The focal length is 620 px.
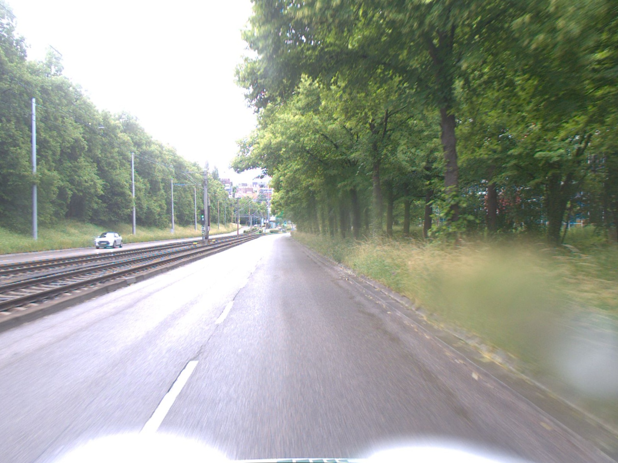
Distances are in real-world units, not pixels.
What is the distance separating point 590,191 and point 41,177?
128ft

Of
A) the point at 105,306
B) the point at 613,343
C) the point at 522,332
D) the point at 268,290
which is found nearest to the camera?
the point at 613,343

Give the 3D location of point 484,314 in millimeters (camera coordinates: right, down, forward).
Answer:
(2270, 1028, 8143)

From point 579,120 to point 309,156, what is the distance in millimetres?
16729

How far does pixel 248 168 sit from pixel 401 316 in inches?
802

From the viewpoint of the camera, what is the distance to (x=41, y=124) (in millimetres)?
54097

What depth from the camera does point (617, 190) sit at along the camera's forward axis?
2372 centimetres

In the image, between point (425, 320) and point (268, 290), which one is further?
point (268, 290)

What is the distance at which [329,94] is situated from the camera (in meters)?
15.8

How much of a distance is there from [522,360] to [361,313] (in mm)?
5088

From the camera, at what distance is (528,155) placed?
2150 cm

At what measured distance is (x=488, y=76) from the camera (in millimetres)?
14492

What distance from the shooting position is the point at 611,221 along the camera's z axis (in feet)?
81.9

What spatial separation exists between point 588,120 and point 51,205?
4680 centimetres

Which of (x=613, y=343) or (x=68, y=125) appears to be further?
(x=68, y=125)

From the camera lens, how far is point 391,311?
11717mm

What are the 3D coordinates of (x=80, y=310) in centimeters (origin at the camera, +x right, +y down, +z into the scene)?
(-434, 142, 1175)

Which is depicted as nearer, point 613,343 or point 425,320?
point 613,343

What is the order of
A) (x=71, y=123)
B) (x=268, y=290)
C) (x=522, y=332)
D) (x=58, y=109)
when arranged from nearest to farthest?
(x=522, y=332), (x=268, y=290), (x=71, y=123), (x=58, y=109)

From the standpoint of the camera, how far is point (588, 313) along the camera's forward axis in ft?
17.7

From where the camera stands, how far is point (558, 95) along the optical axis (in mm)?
12980

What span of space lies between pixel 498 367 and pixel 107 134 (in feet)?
252

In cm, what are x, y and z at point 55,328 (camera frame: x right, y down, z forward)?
(-389, 141, 949)
